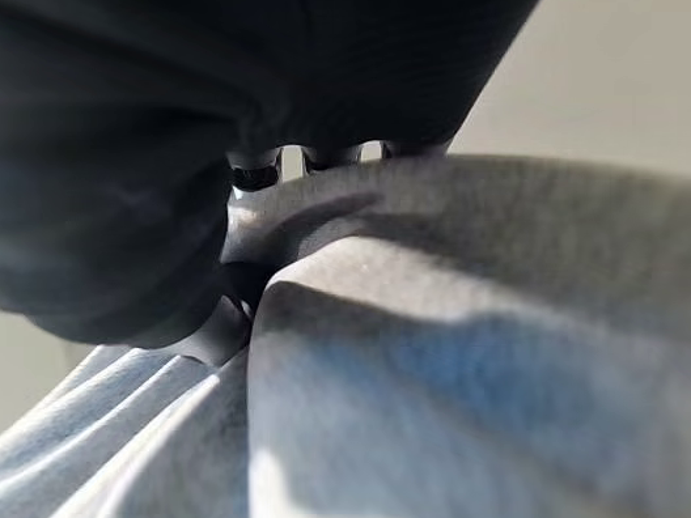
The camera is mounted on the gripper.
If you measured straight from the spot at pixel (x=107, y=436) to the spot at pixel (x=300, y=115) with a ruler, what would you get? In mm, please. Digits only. 91
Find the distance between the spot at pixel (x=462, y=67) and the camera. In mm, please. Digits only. 67
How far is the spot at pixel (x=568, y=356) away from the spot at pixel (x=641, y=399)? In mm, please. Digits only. 12
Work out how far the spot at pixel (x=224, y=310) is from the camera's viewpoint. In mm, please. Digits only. 90
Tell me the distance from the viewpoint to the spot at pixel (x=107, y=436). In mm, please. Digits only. 99
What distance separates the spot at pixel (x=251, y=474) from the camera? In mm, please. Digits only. 78
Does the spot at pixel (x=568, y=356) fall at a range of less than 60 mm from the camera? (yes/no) No.
